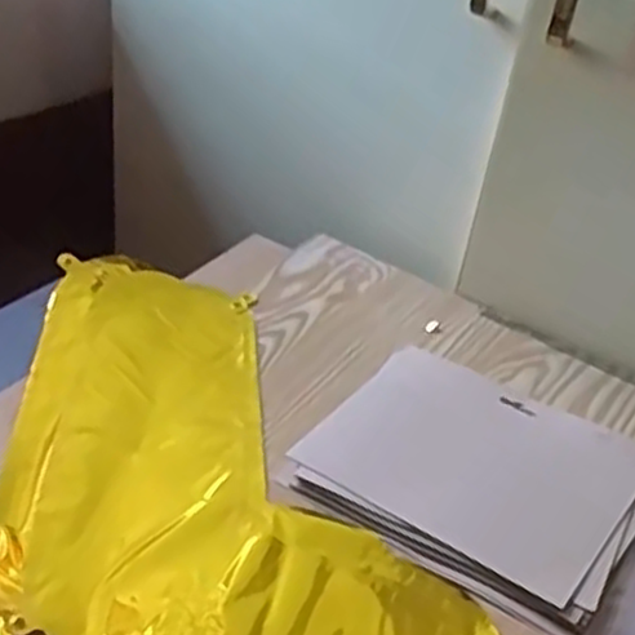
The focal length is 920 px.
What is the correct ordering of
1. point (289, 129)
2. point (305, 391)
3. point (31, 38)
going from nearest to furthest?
1. point (305, 391)
2. point (31, 38)
3. point (289, 129)

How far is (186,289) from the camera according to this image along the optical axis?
766 mm

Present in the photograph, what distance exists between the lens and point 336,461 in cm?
61.3

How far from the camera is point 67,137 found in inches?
43.65

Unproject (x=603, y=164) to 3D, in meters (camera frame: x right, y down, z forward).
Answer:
(0.211, -0.112, 0.725)

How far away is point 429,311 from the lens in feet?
2.602

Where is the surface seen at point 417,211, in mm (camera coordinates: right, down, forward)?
(146, -156, 1414)

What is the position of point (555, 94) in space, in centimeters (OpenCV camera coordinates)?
(17.2, -16.1, 71.2)

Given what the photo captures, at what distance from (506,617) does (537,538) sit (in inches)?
2.51

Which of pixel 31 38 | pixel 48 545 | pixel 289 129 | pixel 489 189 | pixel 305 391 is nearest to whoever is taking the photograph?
pixel 48 545

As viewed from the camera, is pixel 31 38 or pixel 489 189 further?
pixel 31 38

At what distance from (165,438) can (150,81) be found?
25.24 inches

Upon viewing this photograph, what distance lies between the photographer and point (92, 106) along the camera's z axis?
43.96 inches

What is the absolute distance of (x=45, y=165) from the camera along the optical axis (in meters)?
1.096

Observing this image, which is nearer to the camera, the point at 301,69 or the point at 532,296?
the point at 532,296

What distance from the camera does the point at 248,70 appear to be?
120.8 cm

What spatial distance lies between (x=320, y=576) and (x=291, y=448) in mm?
103

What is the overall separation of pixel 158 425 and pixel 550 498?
0.264 metres

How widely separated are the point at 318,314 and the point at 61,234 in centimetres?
49.2

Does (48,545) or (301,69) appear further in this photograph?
(301,69)

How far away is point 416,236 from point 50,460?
0.939m

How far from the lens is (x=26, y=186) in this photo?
1084 mm

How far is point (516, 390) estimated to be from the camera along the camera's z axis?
725 mm
